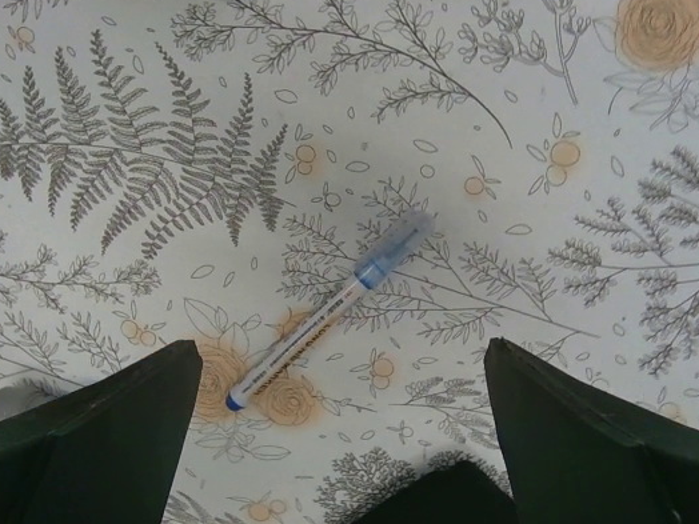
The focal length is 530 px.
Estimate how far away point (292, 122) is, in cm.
23.9
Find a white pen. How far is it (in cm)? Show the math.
Pixel: (412, 228)
Opposite edges: (231, 410), (427, 214)
Size in the image = √((427 - 231)² + (410 - 214)²) = 277 px
True size ≈ 13.4 cm
Distance from the camera = focal length × true size / size in the image = 530 × 13.4 / 277 = 25.6 cm
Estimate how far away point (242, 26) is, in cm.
23.2
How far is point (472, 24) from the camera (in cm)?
22.6
